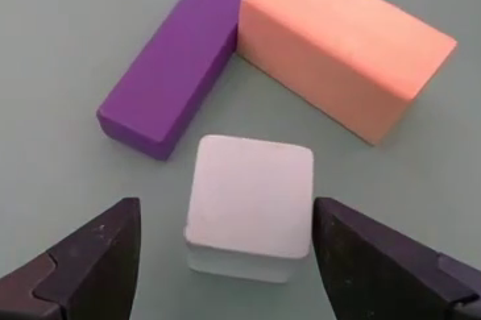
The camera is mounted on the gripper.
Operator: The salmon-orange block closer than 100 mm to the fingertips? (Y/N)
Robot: Y.
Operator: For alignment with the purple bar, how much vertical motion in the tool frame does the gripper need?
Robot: Should be 35 mm up.
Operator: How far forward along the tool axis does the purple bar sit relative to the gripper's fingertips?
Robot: About 46 mm.
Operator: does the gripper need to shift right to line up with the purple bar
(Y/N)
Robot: N.
